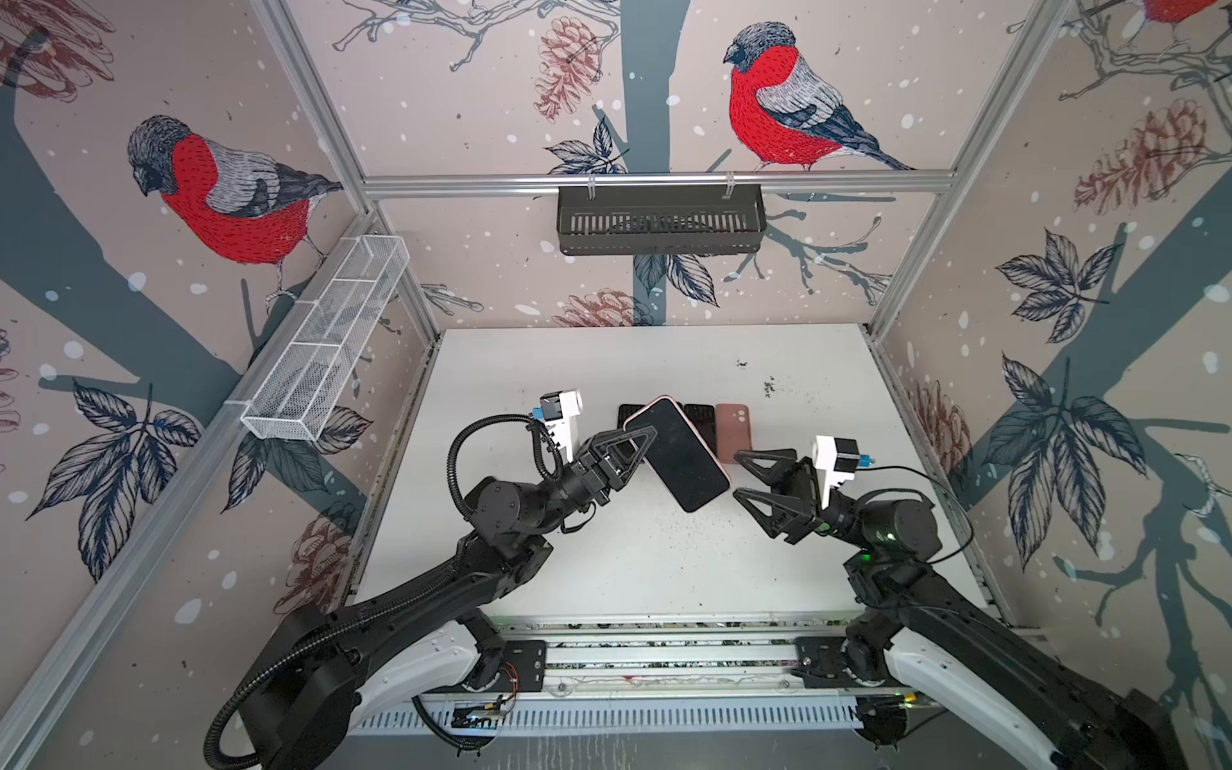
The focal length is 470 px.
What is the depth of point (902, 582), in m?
0.570
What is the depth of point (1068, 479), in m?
0.714
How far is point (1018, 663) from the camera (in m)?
0.472
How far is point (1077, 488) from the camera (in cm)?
69.9
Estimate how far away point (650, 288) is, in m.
1.214
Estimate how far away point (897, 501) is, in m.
0.541
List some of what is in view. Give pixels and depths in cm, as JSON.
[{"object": "empty pink phone case", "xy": [733, 421], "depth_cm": 106.1}, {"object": "aluminium base rail", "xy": [607, 660], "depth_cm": 76.0}]
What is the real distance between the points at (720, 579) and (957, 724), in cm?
38.5
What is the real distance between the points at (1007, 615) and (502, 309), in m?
1.250
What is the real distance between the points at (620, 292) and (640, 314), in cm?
8.7
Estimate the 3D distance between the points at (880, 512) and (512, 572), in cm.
44.5
